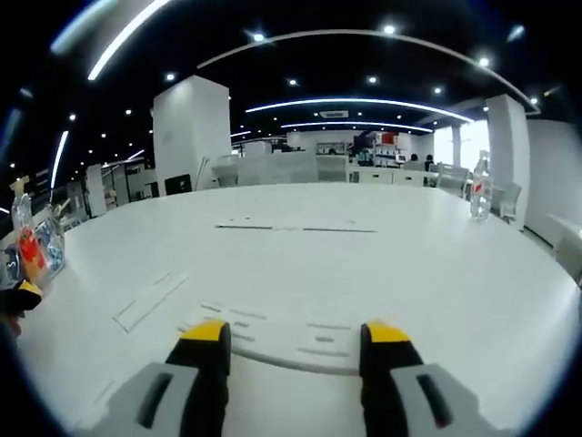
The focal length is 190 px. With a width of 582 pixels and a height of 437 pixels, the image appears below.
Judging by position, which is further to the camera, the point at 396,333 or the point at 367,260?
the point at 367,260

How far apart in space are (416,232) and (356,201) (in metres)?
0.237

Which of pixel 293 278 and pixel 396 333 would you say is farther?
pixel 293 278

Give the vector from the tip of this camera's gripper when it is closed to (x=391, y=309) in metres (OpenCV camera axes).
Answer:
(0.071, 0.008, 0.009)

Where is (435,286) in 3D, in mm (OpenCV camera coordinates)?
(144, 53, 150)

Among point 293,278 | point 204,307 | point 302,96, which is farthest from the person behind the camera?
point 302,96

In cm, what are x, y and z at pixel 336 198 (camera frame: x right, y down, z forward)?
(12.5, -10.0, 54.1)

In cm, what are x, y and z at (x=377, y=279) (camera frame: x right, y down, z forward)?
(8.5, 4.7, 17.6)

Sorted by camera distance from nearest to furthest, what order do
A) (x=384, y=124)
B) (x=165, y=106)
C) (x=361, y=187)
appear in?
1. (x=361, y=187)
2. (x=165, y=106)
3. (x=384, y=124)

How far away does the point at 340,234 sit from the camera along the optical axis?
29.4 cm

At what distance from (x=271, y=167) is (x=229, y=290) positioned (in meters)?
1.017

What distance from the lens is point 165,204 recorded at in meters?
0.777

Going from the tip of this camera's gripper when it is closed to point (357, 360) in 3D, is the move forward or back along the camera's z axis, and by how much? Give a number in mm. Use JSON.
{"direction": "back", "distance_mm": 30}

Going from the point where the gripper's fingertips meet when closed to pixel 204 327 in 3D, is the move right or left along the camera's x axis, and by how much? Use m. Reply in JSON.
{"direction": "left", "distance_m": 0.061}

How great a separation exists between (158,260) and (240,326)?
0.659 feet

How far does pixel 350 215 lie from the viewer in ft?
1.251

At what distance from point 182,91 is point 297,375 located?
3.278m

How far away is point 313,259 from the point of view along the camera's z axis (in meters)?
0.229

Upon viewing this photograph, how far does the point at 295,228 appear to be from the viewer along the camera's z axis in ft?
1.093

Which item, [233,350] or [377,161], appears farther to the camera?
[377,161]

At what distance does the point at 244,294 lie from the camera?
6.75 inches

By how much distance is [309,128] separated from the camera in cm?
555.3

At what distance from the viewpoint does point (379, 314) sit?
0.437 ft

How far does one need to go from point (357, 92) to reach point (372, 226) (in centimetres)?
480.5

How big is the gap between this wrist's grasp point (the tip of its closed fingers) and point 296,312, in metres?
0.023

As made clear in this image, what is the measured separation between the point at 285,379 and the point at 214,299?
0.344 ft

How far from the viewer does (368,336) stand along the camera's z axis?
3.26 inches
